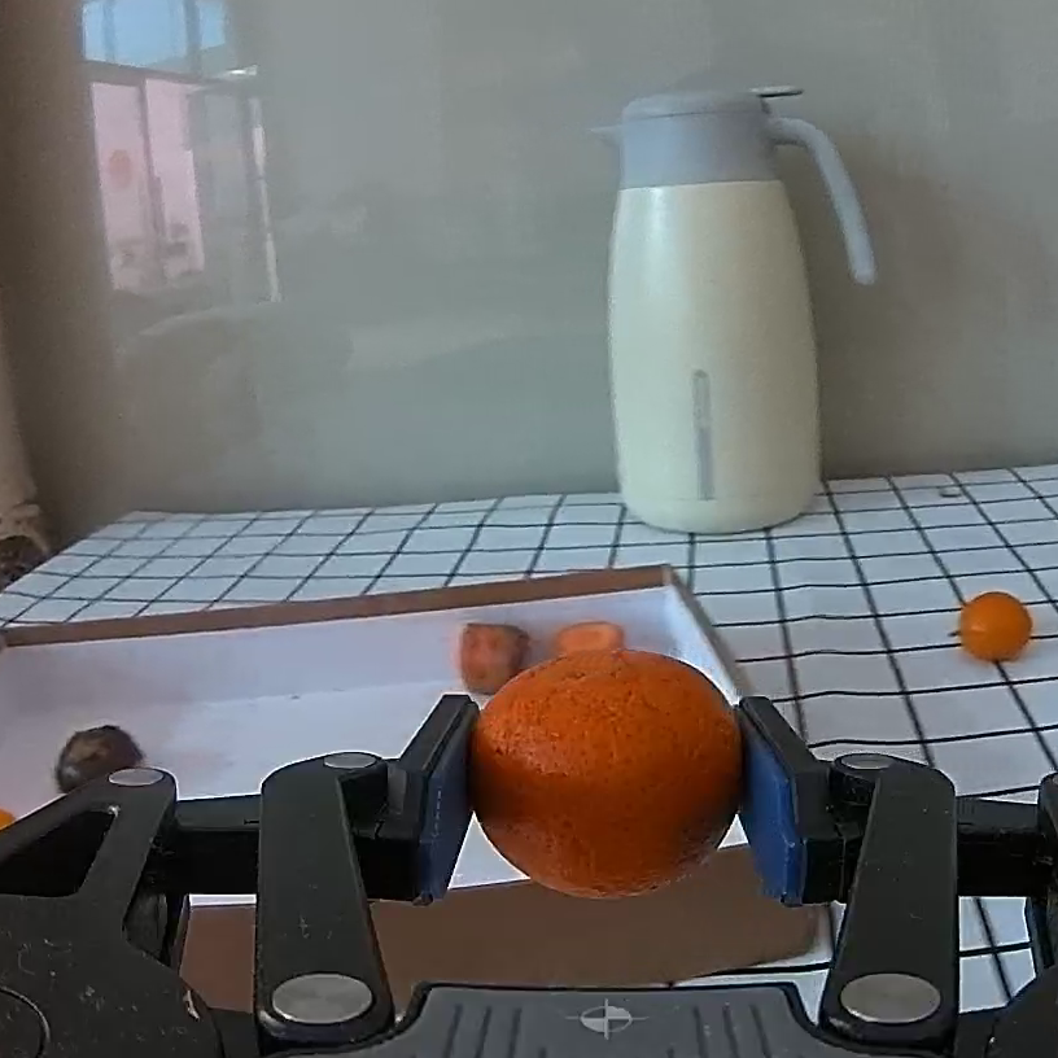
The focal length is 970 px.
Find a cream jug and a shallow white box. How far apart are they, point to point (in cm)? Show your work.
Cream jug: at (713, 344), depth ≈ 57.6 cm
Shallow white box: at (337, 610), depth ≈ 42.9 cm
Offset in the image plane ≈ 23.4 cm
Depth offset = 57.6 - 42.9 = 14.7 cm
Distance = √(offset in the image plane² + depth offset²) = √(23.4² + 14.7²) = 27.6 cm
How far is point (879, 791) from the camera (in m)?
0.10
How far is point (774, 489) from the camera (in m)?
0.61
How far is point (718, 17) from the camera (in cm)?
64.0
